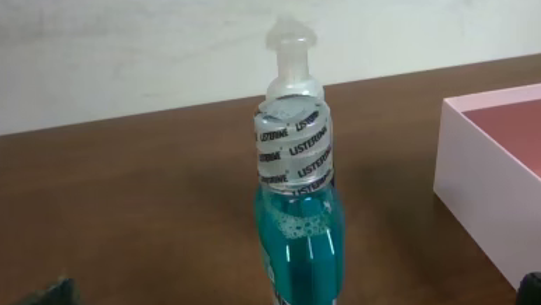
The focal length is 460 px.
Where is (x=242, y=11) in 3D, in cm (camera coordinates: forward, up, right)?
(58.3, 18.1, -3.5)

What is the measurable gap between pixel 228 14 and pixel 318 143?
443 mm

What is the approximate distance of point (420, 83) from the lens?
626 mm

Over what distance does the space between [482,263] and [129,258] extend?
0.903 ft

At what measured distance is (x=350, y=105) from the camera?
0.582 m

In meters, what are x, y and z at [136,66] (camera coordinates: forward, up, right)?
(0.594, 0.111, -0.171)

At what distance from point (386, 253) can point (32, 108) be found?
19.10 inches

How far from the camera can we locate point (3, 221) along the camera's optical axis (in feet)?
1.437

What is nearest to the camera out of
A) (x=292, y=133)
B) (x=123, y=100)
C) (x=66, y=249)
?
(x=292, y=133)

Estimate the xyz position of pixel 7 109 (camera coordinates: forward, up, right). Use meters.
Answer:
(0.596, 0.054, -0.331)

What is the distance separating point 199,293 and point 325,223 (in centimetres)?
18.1

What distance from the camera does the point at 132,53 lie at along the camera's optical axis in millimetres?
585

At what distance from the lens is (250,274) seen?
345 mm

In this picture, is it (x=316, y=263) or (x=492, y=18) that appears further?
(x=492, y=18)

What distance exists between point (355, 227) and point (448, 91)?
310 millimetres

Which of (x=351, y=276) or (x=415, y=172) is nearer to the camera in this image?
(x=351, y=276)

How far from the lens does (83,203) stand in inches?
17.77

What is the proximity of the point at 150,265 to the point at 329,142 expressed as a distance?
0.236 m

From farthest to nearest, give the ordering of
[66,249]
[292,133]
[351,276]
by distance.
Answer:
[66,249] → [351,276] → [292,133]

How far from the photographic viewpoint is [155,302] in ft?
1.089

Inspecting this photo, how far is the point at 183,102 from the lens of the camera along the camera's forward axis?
2.064 ft

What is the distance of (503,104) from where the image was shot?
369 millimetres

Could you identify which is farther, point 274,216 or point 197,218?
point 197,218
